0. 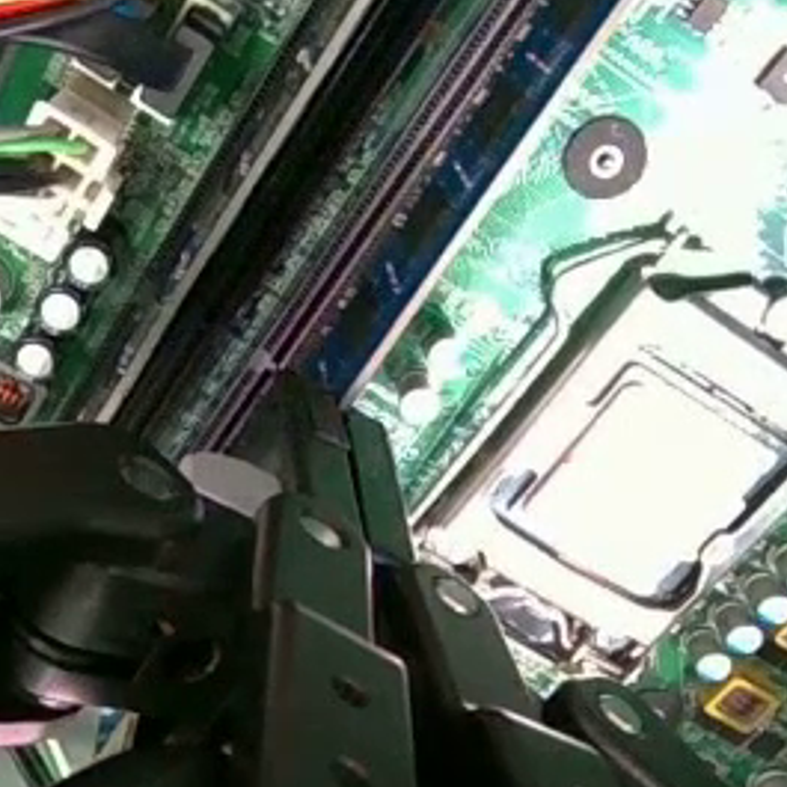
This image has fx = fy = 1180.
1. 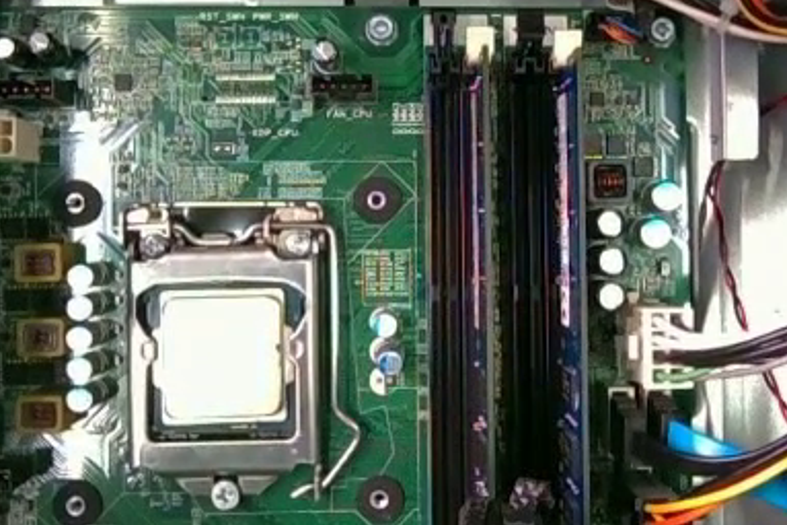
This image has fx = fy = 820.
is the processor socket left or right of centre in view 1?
left
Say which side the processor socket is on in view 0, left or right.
right
